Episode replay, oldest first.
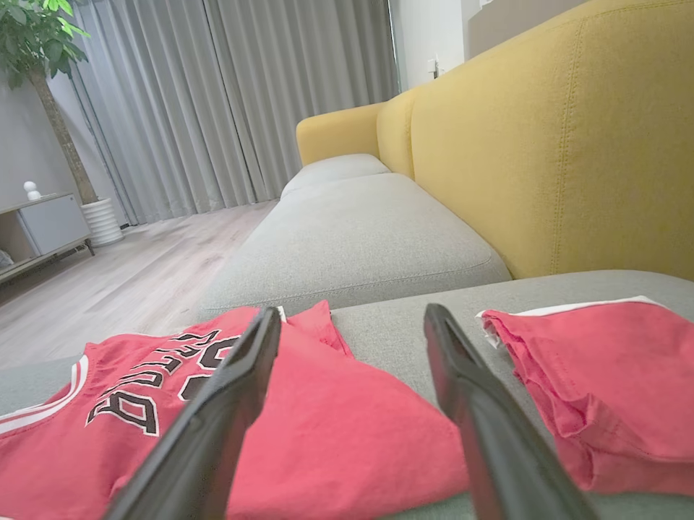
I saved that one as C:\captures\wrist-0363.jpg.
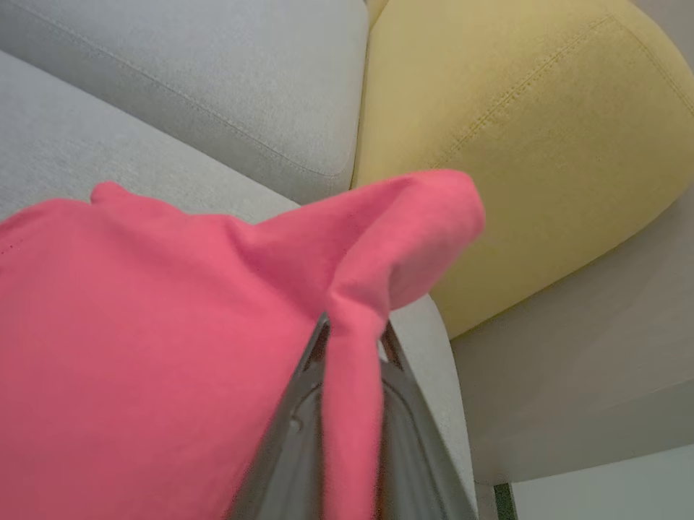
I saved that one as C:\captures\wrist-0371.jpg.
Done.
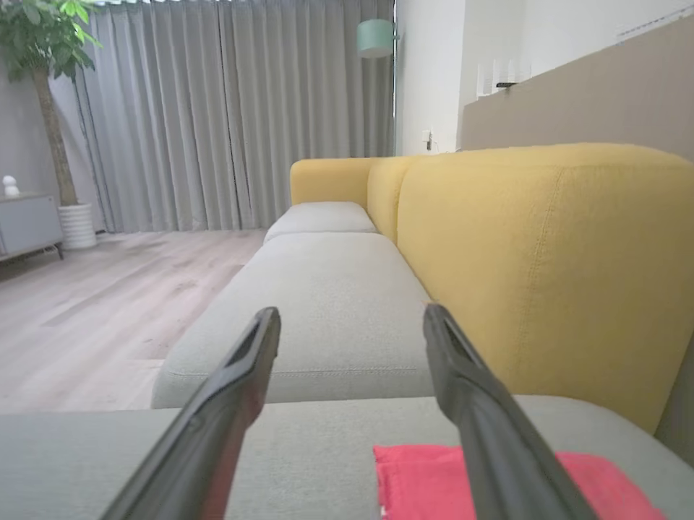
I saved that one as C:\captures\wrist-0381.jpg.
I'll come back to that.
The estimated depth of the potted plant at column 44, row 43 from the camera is 98.1 inches.
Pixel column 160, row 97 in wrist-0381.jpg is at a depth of 132.4 inches.
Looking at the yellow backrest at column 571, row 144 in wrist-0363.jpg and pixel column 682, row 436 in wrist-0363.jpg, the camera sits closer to pixel column 682, row 436 in wrist-0363.jpg.
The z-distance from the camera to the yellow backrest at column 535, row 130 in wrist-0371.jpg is 14.9 inches.
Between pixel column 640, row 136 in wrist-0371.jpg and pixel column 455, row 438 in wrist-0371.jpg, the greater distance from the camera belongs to pixel column 640, row 136 in wrist-0371.jpg.
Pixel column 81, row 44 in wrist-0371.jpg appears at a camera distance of 14.9 inches.
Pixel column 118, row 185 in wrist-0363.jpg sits 141.9 inches from the camera.
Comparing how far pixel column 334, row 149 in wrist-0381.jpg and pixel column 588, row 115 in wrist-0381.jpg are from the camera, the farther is pixel column 334, row 149 in wrist-0381.jpg.
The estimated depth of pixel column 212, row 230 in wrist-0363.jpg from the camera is 109.7 inches.
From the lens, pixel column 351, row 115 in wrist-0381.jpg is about 136.3 inches away.
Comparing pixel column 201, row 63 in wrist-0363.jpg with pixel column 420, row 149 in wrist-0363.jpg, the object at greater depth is pixel column 201, row 63 in wrist-0363.jpg.
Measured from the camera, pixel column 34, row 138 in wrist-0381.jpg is 110.2 inches away.
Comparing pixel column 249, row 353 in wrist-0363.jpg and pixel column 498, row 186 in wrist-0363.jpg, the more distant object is pixel column 498, row 186 in wrist-0363.jpg.
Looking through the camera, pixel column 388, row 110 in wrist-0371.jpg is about 23.8 inches away.
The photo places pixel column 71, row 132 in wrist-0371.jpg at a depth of 9.9 inches.
